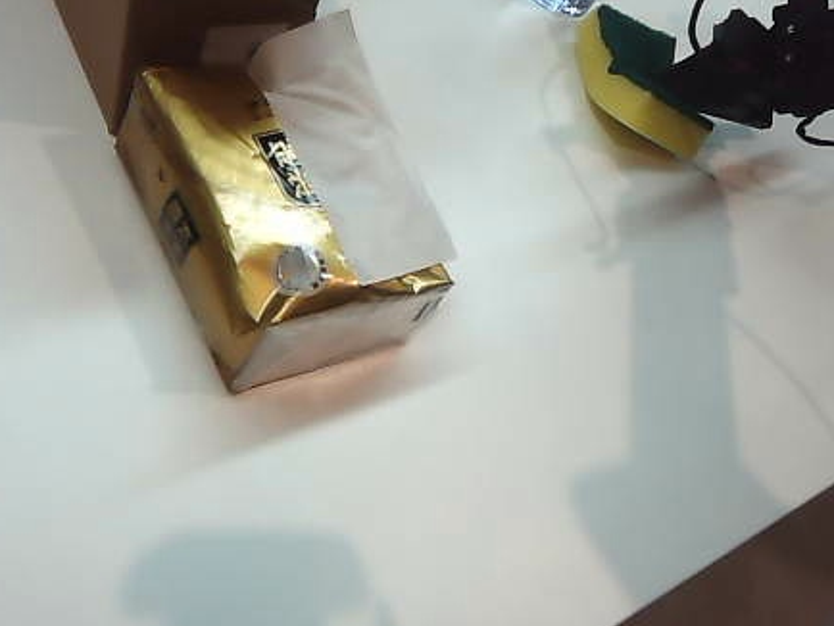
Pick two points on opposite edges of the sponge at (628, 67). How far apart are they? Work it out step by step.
True span ≈ 10.7 cm
Edge pixels: (577, 34), (712, 123)
Span in pixels = √((712 − 577)² + (123 − 34)²) = 162 px
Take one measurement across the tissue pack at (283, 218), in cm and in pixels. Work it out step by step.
True span ≈ 14.2 cm
Edge pixels: (211, 68), (350, 356)
Span in pixels = √((350 − 211)² + (356 − 68)²) = 320 px
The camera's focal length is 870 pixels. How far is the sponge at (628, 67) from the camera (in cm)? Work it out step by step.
Depth = focal length × true span ÷ span in pixels = 870 × 10.7 ÷ 162 = 57.5 cm
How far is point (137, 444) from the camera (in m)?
0.355
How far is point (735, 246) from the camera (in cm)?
57.5
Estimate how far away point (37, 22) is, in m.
0.433
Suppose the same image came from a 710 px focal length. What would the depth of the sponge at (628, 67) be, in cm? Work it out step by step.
Depth = focal length × true span ÷ span in pixels = 710 × 10.7 ÷ 162 = 46.9 cm
